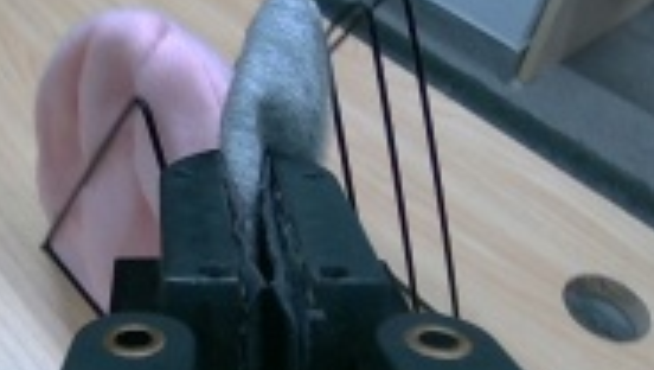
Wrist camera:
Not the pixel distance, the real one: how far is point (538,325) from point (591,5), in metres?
Approximately 1.373 m.
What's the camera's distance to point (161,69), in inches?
It's 11.1 in away.
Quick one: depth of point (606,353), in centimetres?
It's about 47.5 cm away.
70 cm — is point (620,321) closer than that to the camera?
yep
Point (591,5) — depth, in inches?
I'd say 67.3 in.
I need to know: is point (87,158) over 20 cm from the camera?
yep
